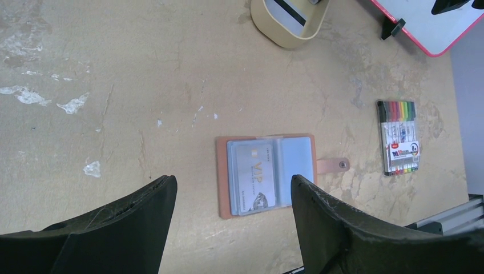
fingers to the card @ (254,154) forward along the tool axis - 13 centimetres
required lateral move for the card @ (254,154) - Right
